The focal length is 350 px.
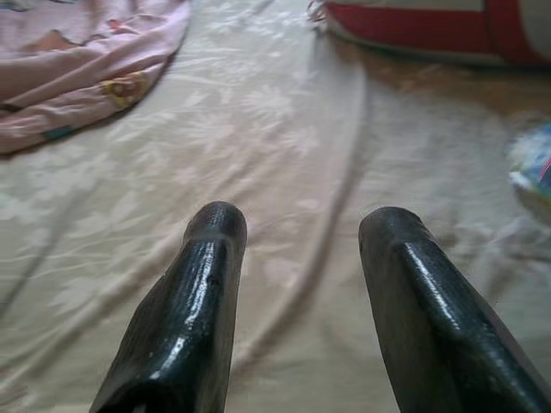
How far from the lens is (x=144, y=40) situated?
55.0 centimetres

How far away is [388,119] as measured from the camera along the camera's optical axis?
52.1 cm

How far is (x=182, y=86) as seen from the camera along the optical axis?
0.557 metres

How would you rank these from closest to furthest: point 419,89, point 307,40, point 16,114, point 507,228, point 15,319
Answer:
point 15,319, point 507,228, point 16,114, point 419,89, point 307,40

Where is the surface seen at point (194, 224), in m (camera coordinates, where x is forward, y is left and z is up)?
(0.093, 0.022, -0.005)

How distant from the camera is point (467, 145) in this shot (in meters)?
0.487

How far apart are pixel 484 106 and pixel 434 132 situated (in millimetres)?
132

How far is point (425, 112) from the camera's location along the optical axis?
53.9 cm

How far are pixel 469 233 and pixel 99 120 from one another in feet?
1.623

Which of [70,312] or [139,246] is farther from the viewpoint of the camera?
[139,246]

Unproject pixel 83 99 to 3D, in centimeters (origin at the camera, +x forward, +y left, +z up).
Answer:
(46.5, 26.1, 14.4)

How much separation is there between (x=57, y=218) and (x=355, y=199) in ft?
1.080

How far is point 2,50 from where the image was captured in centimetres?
57.3

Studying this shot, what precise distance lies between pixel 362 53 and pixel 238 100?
0.276m

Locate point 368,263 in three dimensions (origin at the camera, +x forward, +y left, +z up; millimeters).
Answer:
(98, -26, -16)

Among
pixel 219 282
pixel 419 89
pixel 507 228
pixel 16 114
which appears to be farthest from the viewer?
pixel 419 89

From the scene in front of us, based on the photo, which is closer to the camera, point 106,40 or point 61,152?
point 61,152

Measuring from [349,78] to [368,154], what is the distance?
196 millimetres

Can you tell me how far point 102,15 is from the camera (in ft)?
2.094

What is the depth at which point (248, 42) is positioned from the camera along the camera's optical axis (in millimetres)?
672

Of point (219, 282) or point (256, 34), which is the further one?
point (256, 34)

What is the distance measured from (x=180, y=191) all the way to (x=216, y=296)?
0.358 meters

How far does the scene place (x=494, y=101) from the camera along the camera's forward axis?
1.855 feet
